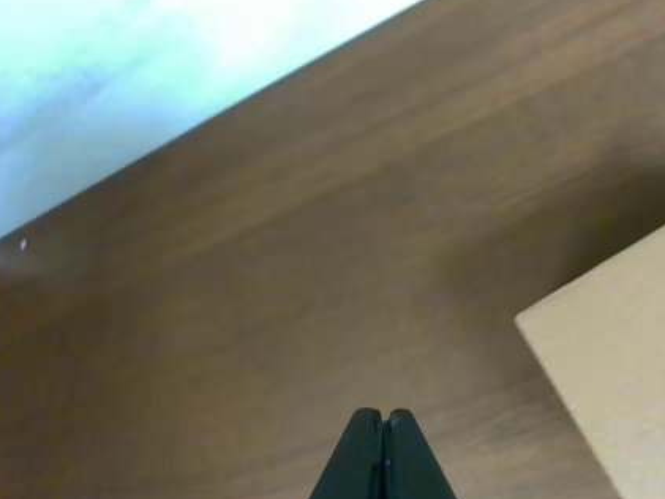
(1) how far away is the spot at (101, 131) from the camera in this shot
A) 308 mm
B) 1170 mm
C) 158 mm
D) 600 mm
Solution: D
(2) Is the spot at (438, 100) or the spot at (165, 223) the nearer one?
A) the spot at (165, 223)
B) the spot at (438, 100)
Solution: B
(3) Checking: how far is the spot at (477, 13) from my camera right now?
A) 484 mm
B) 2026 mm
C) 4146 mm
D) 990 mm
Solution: A
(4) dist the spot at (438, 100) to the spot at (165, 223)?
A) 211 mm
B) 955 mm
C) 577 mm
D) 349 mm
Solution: D
